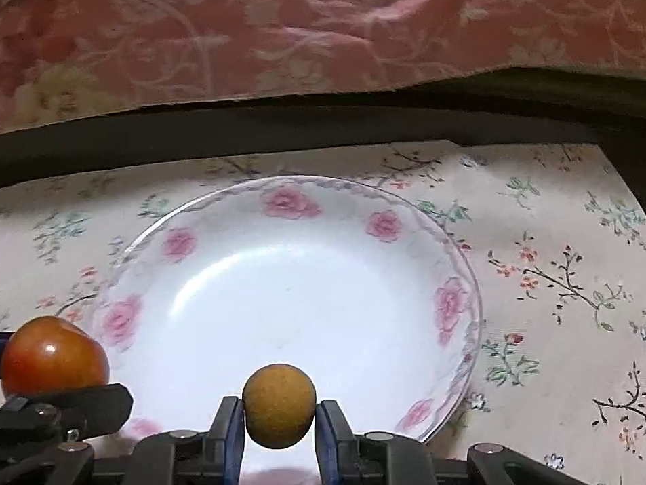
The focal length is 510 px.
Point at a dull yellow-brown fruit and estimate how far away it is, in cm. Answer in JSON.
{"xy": [277, 397], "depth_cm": 13.4}
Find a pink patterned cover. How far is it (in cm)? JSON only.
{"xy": [255, 11], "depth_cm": 27.2}
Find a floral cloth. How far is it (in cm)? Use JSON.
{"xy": [590, 375], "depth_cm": 20.9}
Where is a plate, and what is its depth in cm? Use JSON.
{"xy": [330, 277], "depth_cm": 26.1}
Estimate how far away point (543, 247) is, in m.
0.260
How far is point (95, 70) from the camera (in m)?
0.304
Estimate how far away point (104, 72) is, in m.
0.304
